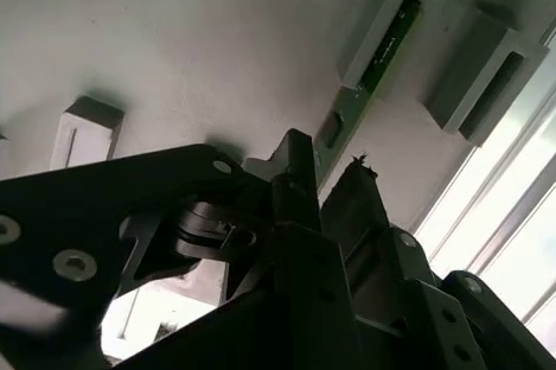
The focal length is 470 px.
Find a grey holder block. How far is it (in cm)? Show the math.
Pixel: (494, 62)
Opposite edges: (452, 131), (509, 29)
Span in the image = √((509 − 452)² + (131 − 29)²) = 117 px
Actual span ≈ 3.3 cm
Depth = focal length × actual span ÷ span in the image = 470 × 3.3 ÷ 117 = 13.3 cm
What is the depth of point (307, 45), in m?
0.157
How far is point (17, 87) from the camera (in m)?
0.163
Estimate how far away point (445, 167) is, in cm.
18.2
